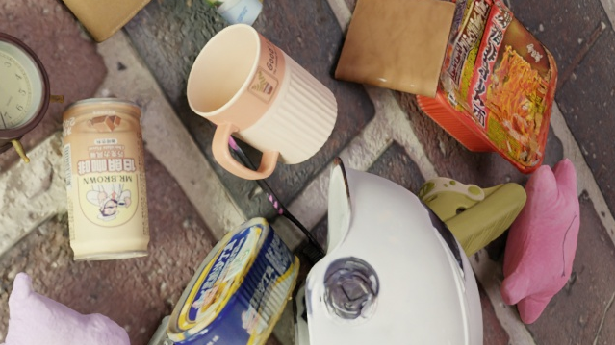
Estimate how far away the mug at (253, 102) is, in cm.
74.4
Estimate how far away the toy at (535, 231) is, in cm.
99.4
